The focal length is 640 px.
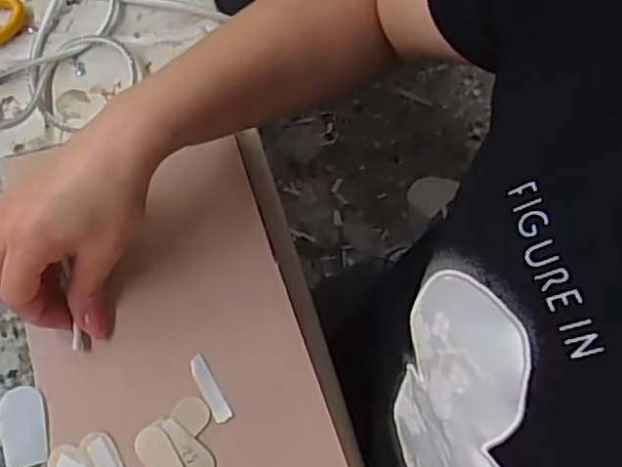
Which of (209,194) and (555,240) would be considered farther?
(209,194)

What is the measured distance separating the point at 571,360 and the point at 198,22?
38.1 centimetres

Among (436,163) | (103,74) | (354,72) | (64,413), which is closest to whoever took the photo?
(64,413)

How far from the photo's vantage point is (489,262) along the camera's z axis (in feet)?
0.851

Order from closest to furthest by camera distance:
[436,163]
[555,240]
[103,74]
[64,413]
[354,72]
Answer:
[555,240], [64,413], [354,72], [103,74], [436,163]

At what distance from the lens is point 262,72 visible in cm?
36.4

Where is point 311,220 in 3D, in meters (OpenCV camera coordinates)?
(-0.001, -0.026, 1.236)

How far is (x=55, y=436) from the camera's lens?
349 millimetres

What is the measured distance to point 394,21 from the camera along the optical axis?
1.246 ft

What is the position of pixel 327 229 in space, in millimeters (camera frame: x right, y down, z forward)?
(28, -9, 1238)

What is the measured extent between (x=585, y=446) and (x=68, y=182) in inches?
9.77

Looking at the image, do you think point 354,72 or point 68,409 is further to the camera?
point 354,72

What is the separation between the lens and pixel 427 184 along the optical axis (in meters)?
1.304

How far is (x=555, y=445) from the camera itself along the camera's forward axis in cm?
24.3

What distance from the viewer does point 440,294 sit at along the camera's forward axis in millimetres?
278

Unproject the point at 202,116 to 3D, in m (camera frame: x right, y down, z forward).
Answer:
(-0.061, -0.065, 0.353)

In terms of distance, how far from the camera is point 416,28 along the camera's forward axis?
37.7cm

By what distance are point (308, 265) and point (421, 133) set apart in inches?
15.70

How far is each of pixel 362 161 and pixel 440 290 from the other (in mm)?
1044

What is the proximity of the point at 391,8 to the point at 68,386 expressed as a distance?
0.945 feet

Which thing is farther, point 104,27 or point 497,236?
point 104,27

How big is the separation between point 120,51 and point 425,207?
0.896 m

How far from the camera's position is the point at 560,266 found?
0.241m
